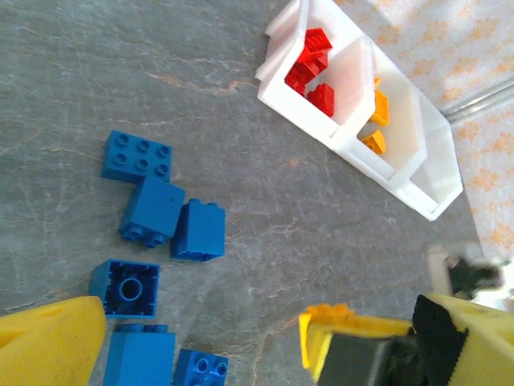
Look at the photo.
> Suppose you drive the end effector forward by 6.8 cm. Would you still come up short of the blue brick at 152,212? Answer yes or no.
Yes
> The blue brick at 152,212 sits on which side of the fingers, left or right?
Left
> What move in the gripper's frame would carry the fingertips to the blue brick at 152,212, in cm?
Left by 7 cm, down by 4 cm, forward by 12 cm
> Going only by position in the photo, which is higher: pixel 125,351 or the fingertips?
The fingertips
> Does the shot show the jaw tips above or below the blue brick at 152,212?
Below
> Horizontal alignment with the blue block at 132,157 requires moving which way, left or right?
Left
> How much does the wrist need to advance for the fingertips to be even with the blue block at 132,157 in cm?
About 15 cm
